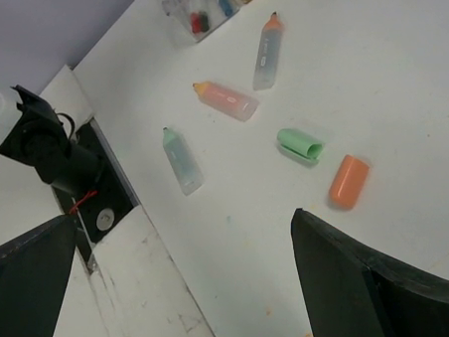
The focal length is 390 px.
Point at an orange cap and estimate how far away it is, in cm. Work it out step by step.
Location: (349, 180)
Edge pixels: (337, 207), (359, 159)
Apparent span = √((359 - 337)² + (207 - 159)²) = 53 px
Actual span ≈ 4.4 cm
Depth = focal length × actual span / apparent span = 390 × 4.4 / 53 = 32.4 cm
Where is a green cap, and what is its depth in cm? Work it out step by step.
Location: (302, 144)
Edge pixels: (278, 133), (319, 154)
Apparent span = √((319 - 278)² + (154 - 133)²) = 46 px
Actual span ≈ 4.2 cm
Depth = focal length × actual span / apparent span = 390 × 4.2 / 46 = 35.6 cm
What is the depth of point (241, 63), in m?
0.470
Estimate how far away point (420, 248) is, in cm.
28.8
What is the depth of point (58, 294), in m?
0.129
